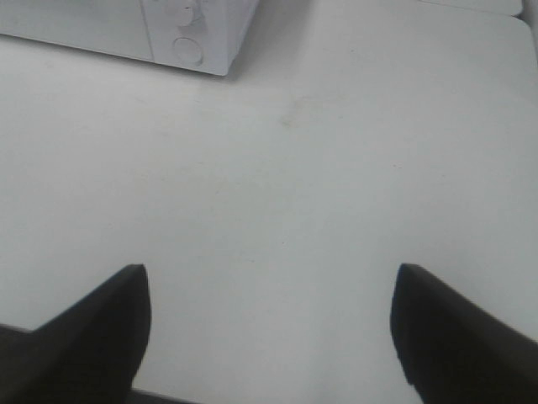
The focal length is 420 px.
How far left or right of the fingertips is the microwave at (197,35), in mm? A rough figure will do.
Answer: Left by 70 millimeters
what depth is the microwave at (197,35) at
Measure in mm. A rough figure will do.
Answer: Around 455 millimeters
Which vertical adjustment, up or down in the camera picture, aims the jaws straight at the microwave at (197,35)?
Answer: Up
